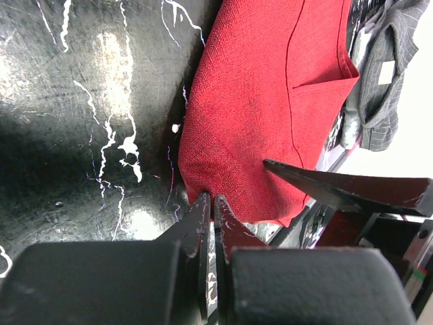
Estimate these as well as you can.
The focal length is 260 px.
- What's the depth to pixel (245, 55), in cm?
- 17 cm
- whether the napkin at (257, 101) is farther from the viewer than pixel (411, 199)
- yes
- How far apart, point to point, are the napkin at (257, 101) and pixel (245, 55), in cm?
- 4 cm
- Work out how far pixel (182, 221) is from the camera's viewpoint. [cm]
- 10 cm
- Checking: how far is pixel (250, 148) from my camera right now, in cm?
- 20 cm
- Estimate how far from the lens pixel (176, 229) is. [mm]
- 95 mm
